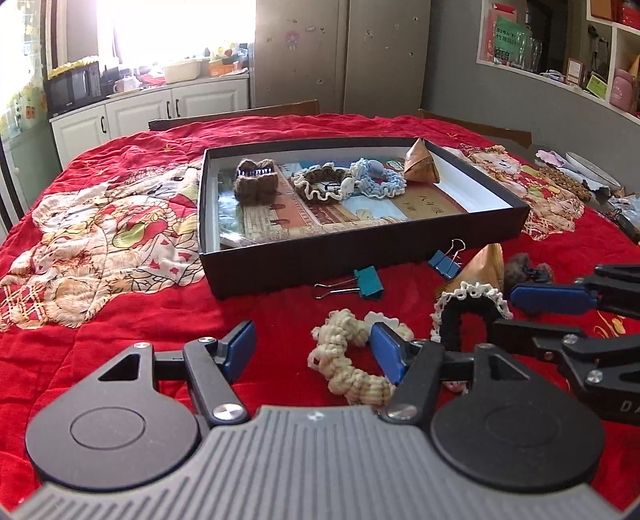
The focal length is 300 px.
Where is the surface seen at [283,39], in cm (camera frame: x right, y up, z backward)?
(-15.6, 98.5, -110.5)

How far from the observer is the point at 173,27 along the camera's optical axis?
1.46 metres

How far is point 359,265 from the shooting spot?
221 mm

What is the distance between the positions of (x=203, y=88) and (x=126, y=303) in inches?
66.29

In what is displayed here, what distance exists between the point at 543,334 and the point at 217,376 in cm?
14.4

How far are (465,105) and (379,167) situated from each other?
1.26 meters

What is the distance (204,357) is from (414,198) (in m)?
0.29

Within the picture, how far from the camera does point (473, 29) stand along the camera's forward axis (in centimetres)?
97.7

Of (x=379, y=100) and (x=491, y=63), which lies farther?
(x=379, y=100)

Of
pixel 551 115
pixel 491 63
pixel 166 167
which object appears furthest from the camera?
pixel 491 63

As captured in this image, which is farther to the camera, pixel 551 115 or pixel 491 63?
pixel 491 63

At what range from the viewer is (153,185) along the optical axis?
1.121 ft

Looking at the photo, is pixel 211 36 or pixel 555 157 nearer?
pixel 555 157

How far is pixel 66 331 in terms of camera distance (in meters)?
0.16

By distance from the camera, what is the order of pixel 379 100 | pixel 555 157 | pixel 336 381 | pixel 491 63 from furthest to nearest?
pixel 379 100 > pixel 491 63 > pixel 555 157 > pixel 336 381

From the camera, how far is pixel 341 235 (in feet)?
0.65

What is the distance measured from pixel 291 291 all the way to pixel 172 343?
9.1 centimetres

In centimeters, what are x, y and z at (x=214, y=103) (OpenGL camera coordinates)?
(-59.8, 88.4, -151.0)

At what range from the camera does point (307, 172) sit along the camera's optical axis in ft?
1.06

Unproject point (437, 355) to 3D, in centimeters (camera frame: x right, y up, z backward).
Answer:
(4.0, -3.4, -9.0)

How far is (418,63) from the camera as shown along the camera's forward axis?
1.30 metres

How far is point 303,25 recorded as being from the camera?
1.08 metres

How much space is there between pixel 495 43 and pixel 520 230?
1.23 metres
